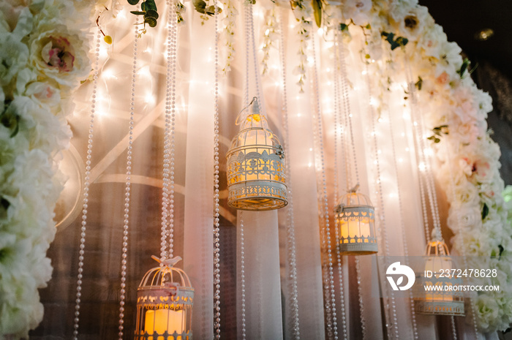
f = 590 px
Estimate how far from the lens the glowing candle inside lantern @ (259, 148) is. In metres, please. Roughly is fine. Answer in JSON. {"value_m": 1.3}
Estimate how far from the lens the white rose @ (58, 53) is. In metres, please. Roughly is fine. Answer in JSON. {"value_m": 1.1}
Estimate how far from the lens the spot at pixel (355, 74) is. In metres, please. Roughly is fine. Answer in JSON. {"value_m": 1.7}
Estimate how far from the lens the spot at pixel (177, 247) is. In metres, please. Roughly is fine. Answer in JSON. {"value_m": 1.3}
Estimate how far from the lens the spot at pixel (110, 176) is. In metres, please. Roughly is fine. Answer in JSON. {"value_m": 1.3}
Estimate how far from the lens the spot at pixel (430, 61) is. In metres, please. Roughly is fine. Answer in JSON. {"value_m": 1.8}
